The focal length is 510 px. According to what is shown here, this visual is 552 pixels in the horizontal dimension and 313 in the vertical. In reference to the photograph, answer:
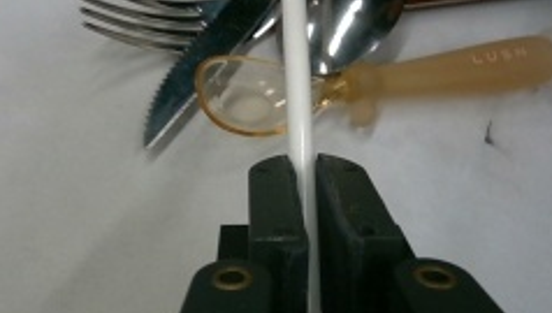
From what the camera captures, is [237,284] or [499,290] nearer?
[237,284]

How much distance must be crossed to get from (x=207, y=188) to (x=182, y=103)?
2.8 cm

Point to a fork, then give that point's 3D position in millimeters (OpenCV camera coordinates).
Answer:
(142, 15), at (-46, -49, 174)

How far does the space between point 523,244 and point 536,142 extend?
0.130 feet

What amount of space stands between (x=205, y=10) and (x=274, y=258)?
0.124m

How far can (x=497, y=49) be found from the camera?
16.9 centimetres

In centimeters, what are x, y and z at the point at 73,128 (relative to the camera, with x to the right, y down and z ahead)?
(-6.3, -0.9, 15.3)

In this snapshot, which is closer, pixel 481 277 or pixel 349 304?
pixel 349 304

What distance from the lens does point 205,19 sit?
0.176 metres

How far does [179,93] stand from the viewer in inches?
6.24

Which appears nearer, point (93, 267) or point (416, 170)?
point (93, 267)

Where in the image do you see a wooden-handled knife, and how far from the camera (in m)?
[209,45], 0.167 m

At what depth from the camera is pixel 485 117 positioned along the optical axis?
17.9cm

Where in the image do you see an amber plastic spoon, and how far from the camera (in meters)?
(418,77), 0.160 meters

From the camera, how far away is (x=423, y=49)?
188mm

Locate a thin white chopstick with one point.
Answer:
(295, 24)

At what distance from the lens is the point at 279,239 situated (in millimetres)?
77

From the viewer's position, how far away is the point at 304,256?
0.251 ft

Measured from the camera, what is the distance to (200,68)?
0.152 meters

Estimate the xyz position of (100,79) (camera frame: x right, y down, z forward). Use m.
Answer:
(-0.057, -0.025, 0.162)

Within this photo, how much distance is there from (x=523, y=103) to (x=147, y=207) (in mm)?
137
